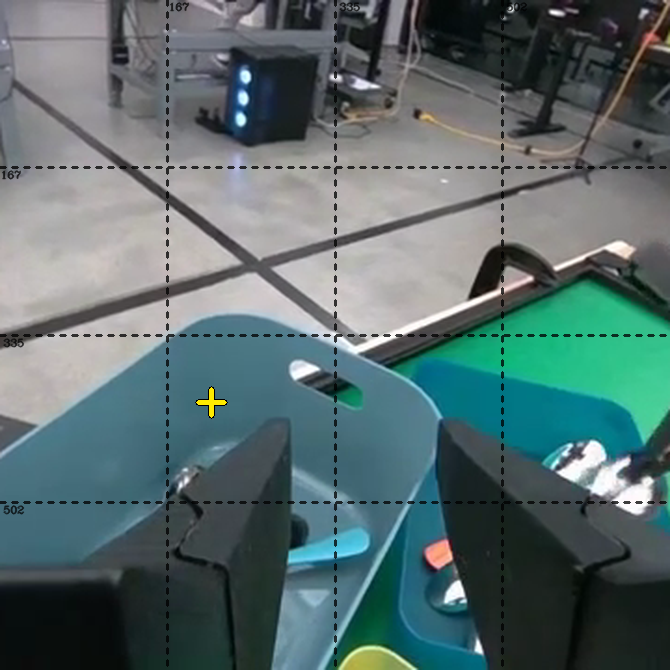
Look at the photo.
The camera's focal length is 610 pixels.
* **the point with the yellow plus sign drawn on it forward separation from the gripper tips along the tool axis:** 29cm.
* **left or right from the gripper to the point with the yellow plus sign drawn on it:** Left.
